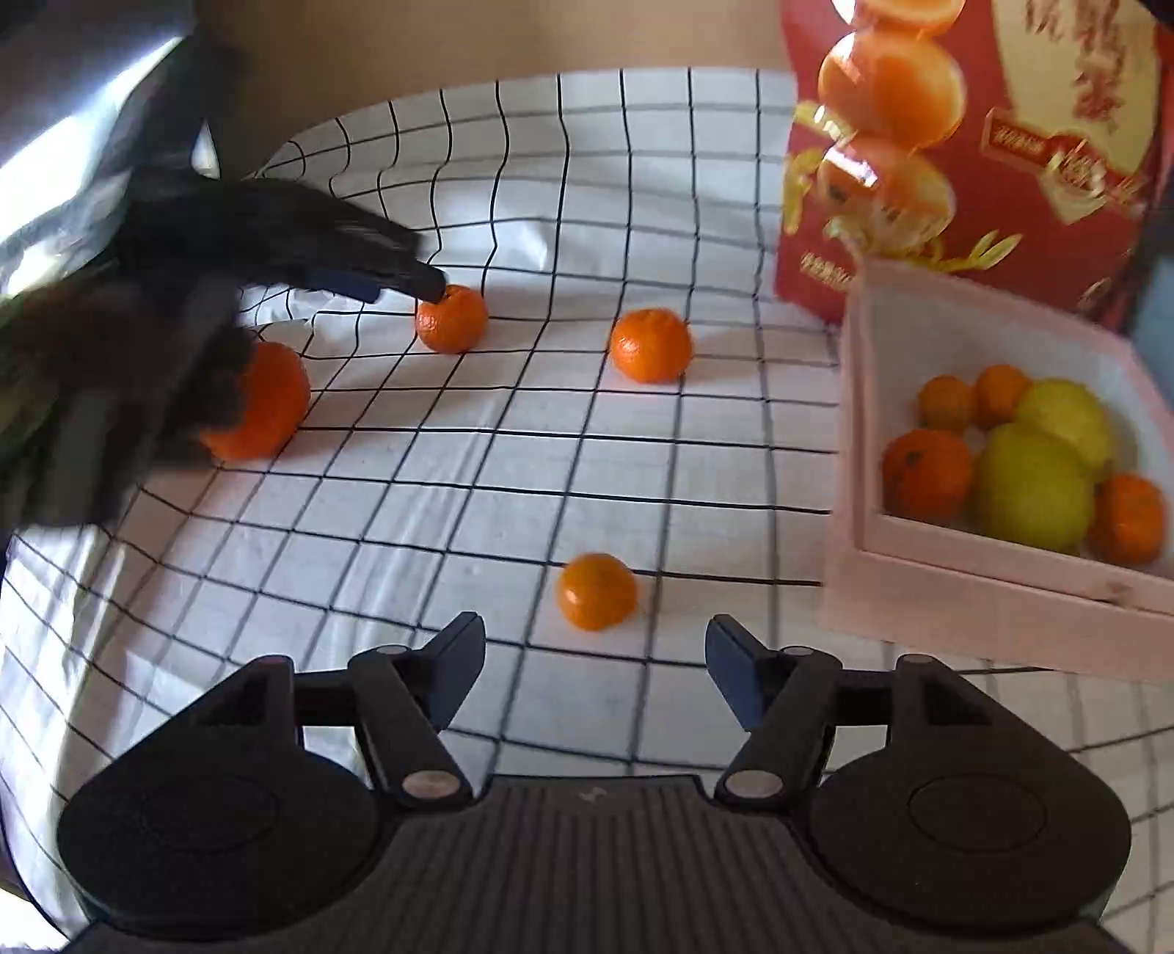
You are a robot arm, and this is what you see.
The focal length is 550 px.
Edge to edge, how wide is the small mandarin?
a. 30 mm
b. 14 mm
a. 30 mm
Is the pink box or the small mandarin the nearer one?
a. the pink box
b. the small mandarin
a. the pink box
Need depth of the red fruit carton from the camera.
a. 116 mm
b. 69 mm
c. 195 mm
c. 195 mm
